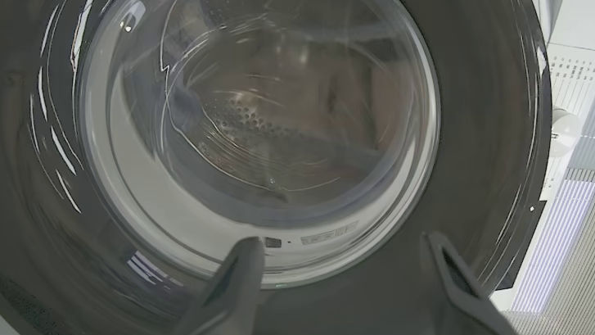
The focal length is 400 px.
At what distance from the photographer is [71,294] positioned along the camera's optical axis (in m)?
0.31

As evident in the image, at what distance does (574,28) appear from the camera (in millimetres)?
379

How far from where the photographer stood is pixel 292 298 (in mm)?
332

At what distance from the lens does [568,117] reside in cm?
40.7

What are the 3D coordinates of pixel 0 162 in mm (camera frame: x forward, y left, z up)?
(316, 216, 3)

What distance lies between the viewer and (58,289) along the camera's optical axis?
1.020 feet

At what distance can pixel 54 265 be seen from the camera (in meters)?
0.32

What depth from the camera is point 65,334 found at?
30.2 cm

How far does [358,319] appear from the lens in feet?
1.04

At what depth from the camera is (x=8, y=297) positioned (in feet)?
0.99
